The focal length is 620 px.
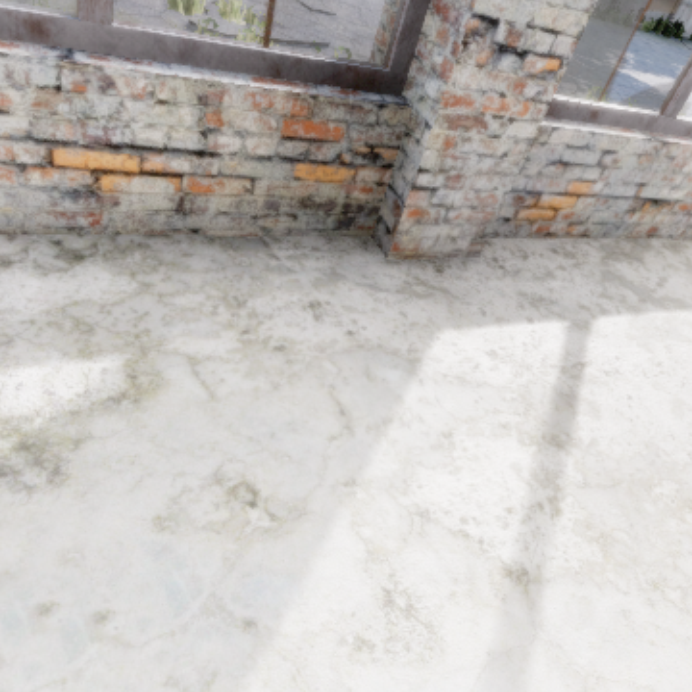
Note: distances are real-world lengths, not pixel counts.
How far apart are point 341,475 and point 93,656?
0.88m

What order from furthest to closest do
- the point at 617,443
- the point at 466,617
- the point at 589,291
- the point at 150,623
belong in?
the point at 589,291 > the point at 617,443 > the point at 466,617 > the point at 150,623

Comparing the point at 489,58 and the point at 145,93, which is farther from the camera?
the point at 489,58

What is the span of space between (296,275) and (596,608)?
6.06 ft

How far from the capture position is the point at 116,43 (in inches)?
94.0

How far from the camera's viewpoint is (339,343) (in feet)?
8.53

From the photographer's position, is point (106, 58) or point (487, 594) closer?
point (487, 594)

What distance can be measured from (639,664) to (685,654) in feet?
0.64

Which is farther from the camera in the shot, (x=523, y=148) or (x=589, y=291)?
(x=589, y=291)

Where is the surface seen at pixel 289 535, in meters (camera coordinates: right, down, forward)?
(-0.16, 0.58, 1.87)

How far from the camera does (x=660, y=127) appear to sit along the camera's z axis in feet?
12.3

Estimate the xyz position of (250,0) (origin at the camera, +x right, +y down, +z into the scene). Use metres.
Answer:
(-1.44, -5.42, 10.22)

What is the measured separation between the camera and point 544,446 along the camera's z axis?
95.5 inches

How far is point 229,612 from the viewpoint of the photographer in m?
1.65

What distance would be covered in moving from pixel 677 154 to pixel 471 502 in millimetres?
2935

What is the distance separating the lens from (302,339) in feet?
8.41

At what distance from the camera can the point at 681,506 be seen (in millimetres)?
2356

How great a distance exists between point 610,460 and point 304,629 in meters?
1.49

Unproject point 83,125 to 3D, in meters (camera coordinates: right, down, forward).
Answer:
(-0.96, -0.81, 2.43)

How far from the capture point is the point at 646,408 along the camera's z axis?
279 cm

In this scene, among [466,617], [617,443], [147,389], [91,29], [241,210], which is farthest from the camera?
[241,210]

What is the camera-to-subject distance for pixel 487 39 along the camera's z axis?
255cm

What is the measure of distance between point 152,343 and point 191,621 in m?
1.07
